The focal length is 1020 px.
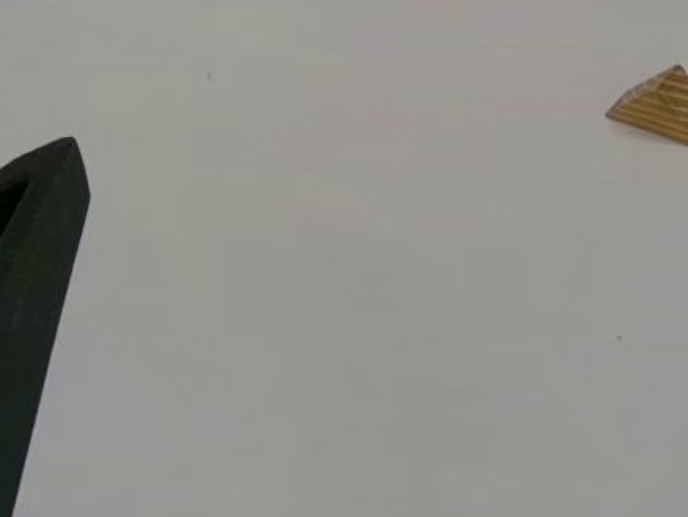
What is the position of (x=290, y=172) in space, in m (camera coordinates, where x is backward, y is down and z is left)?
(-0.466, -0.040, 0.024)

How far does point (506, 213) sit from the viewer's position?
0.432m

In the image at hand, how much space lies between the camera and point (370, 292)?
40.5 centimetres

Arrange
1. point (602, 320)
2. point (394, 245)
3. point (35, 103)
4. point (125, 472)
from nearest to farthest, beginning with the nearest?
1. point (125, 472)
2. point (602, 320)
3. point (394, 245)
4. point (35, 103)

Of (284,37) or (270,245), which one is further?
(284,37)

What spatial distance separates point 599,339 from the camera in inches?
14.85

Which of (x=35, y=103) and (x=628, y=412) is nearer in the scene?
(x=628, y=412)

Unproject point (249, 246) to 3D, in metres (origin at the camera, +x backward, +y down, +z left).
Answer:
(-0.430, -0.005, 0.039)

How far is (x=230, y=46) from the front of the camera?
549mm

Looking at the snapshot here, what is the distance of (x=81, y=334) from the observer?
40.1cm

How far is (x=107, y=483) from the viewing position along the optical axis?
0.350 metres

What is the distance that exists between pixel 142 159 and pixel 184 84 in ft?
0.211

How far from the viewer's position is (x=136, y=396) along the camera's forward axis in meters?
0.377

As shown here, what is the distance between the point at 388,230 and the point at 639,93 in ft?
0.474

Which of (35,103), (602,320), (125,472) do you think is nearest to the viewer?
(125,472)

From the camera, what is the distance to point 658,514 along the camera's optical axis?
1.060 ft

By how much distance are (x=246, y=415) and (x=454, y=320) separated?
86 millimetres

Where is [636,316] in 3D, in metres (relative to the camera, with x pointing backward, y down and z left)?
(-0.385, 0.022, -0.113)

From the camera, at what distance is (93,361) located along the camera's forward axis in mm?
390

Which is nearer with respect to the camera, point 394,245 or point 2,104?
point 394,245

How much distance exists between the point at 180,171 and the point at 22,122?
0.313 feet

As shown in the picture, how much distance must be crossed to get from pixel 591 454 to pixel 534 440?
2.0 cm

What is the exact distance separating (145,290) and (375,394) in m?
0.109
